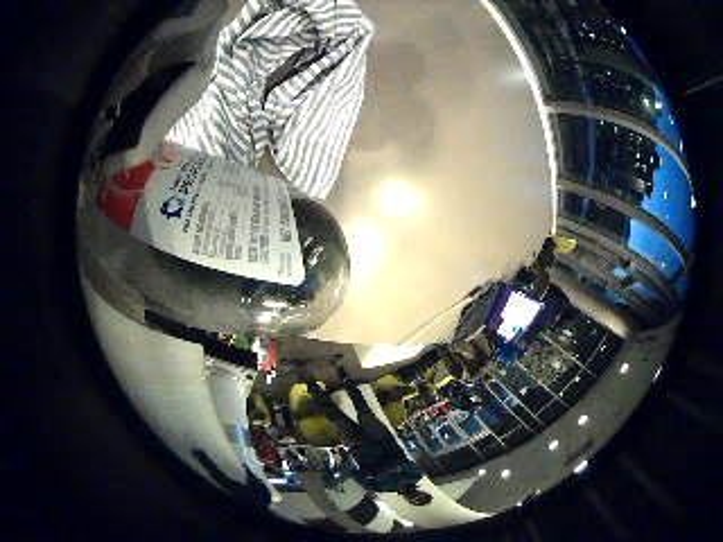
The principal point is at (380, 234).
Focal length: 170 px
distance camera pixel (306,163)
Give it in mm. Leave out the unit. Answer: 191
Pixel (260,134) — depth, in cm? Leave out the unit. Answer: 15.0
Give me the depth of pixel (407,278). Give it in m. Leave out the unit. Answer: 0.382
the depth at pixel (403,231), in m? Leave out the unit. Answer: 0.328
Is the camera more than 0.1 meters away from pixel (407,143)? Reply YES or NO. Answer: YES
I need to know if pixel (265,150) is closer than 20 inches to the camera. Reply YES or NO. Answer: YES
